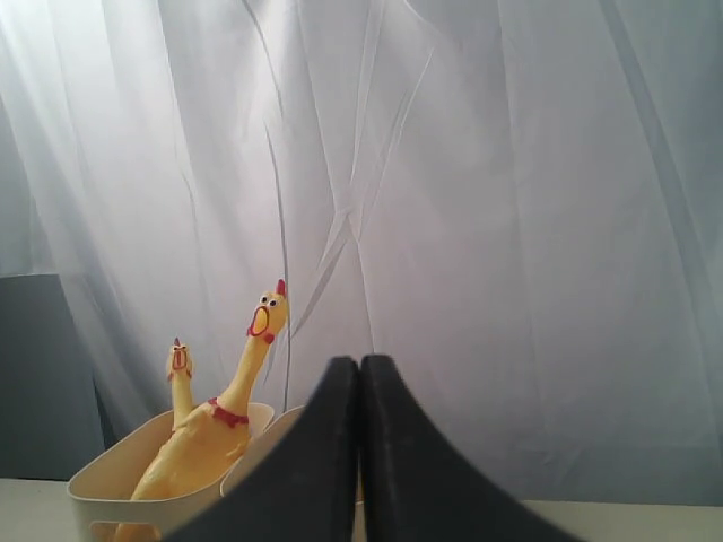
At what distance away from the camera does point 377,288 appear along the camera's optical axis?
2.882 ft

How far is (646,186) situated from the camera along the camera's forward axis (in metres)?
0.74

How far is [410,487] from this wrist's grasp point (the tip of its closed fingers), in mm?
51

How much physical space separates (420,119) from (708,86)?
14.28 inches

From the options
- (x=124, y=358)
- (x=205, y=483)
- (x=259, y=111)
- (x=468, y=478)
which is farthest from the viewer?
(x=124, y=358)

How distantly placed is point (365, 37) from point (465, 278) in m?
0.38

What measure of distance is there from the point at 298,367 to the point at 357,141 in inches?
15.47

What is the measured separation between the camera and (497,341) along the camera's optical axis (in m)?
0.83

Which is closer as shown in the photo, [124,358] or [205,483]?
[205,483]

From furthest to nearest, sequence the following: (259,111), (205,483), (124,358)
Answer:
(124,358), (259,111), (205,483)

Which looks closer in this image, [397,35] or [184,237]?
[397,35]

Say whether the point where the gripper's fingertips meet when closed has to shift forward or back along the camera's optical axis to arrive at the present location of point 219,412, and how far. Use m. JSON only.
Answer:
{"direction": "forward", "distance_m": 0.503}

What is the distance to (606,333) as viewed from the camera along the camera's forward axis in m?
0.79

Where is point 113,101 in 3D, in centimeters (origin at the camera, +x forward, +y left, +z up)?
(97.6, 42.9, 25.4)

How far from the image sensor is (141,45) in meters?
0.94

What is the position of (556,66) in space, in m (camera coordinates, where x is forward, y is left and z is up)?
(0.741, -0.260, 0.239)

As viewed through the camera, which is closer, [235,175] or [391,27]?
[391,27]

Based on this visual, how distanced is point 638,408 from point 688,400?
0.06 metres

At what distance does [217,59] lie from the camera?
897 mm

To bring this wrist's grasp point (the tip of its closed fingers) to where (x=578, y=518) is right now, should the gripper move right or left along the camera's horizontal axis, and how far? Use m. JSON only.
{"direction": "right", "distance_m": 0.262}

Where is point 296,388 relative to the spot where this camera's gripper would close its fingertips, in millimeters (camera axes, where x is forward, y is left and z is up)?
(836, 108, -212)

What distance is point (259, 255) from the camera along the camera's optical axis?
0.93 meters

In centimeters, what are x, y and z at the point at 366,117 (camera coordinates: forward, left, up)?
(83.0, -1.0, 19.2)

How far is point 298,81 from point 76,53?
0.44m

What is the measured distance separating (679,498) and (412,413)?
0.89 metres

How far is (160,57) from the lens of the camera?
3.042 ft

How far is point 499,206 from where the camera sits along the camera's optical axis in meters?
0.80
